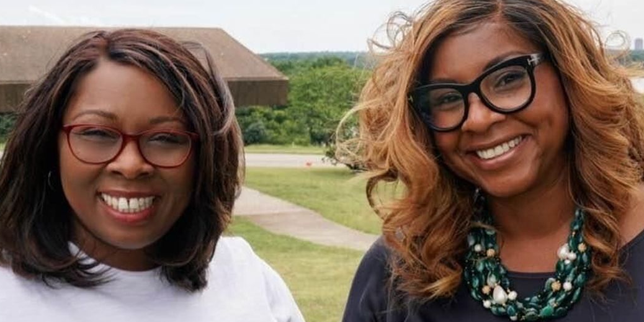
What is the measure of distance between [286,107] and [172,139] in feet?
121

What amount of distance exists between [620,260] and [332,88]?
31.0 m

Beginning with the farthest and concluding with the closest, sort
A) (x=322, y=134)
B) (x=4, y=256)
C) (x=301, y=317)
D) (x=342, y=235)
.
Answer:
(x=322, y=134) > (x=342, y=235) > (x=301, y=317) > (x=4, y=256)

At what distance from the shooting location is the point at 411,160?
2.31 metres

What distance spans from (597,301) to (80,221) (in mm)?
1208

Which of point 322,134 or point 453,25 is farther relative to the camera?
point 322,134

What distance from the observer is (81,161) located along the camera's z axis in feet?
6.83

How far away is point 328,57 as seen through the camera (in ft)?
150

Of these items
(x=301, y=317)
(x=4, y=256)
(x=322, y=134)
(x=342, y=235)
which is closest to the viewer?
(x=4, y=256)

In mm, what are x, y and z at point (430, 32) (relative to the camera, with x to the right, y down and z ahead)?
(259, -305, 2245)

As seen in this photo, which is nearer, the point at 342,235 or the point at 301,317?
the point at 301,317

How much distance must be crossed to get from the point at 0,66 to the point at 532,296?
38.7ft

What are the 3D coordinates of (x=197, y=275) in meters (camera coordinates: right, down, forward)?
(-0.31, 0.29, 2.35)

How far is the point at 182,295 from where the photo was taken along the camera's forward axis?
2.28m

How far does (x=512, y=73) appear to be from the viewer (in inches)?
85.5

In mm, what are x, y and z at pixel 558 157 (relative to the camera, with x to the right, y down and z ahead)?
(574, -9, 2293)

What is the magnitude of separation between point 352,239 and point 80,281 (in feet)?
39.5

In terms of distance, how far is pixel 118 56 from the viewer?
2127mm

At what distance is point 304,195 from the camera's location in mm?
19195

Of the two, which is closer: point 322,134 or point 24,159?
point 24,159

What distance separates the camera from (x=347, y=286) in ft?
31.5

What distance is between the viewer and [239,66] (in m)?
14.3

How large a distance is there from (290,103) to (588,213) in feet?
117
